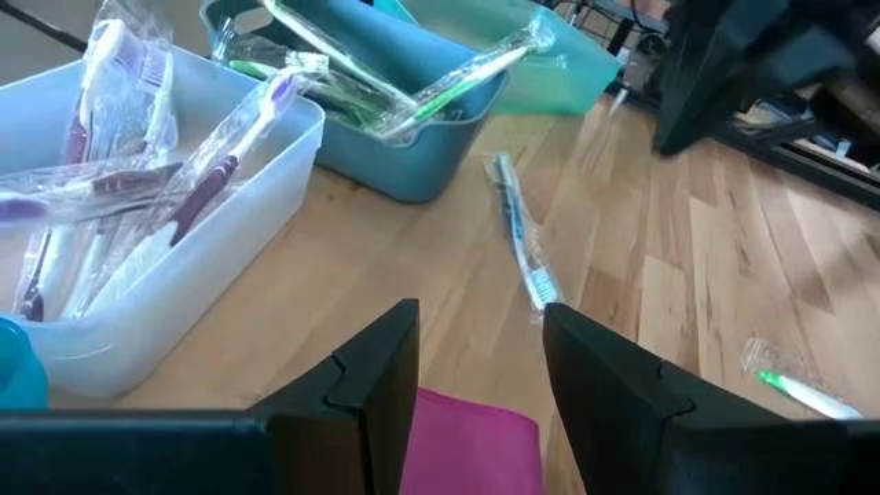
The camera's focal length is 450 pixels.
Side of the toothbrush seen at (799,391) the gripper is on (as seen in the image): left
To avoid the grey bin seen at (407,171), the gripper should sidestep right.
